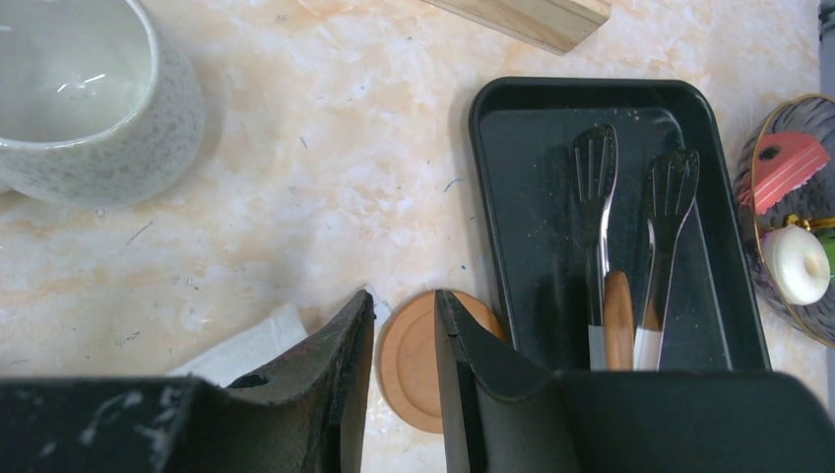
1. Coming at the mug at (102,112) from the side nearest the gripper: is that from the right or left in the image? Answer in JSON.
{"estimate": "right"}
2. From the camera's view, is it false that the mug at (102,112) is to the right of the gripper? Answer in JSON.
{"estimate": "yes"}
